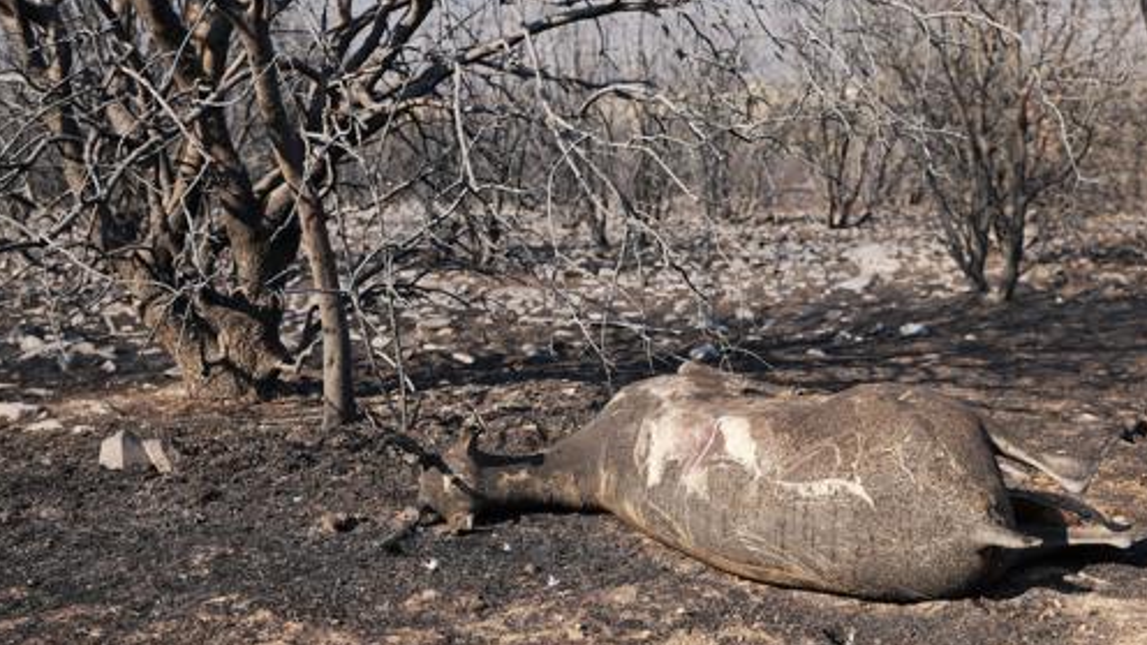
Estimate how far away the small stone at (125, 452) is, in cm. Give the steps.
Endpoints: (97, 456), (147, 456)
Actual size ≈ 18.6 cm
Apparent size = 147 − 97 = 50 px
Focal length ≈ 1210 px
Distance from the camera = focal length × actual size ÷ apparent size = 1210 × 18.6 ÷ 50 = 450.1 cm
